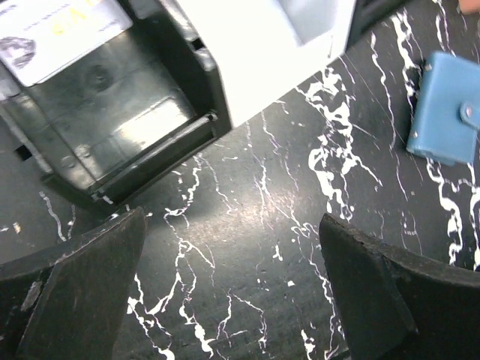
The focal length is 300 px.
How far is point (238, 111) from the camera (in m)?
0.22
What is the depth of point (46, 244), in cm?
22.7
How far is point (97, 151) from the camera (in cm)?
23.0
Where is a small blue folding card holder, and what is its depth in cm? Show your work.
Position in the image: (445, 127)
Opposite edges: (438, 161), (461, 58)
Size in the image = sqrt((461 - 438)^2 + (161 - 58)^2) = 106 px
True size ≈ 10.8 cm
Distance = focal length * true size / size in the image = 300 * 10.8 / 106 = 30.6 cm
